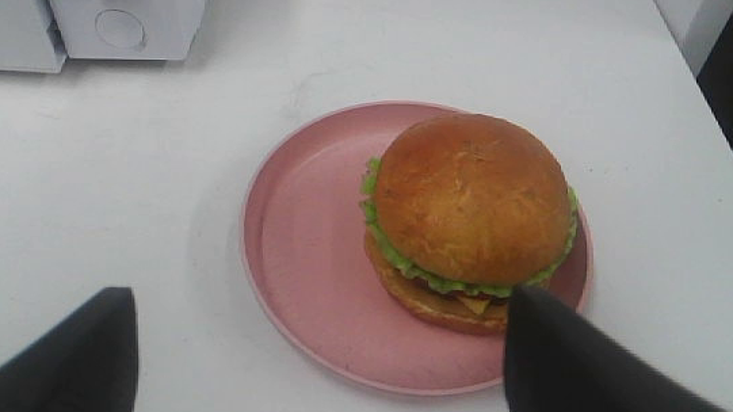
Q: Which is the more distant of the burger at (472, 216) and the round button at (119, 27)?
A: round button
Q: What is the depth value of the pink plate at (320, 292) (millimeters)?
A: 401
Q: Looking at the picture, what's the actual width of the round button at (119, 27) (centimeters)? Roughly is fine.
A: 3
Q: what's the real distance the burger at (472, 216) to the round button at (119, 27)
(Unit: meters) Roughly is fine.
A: 0.31
